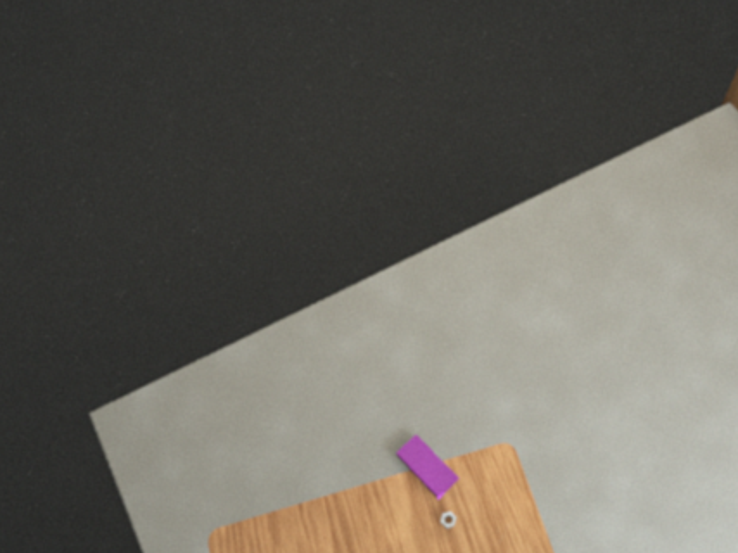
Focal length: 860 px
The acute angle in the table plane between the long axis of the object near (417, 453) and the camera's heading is 37 degrees.
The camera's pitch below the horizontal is 61 degrees.
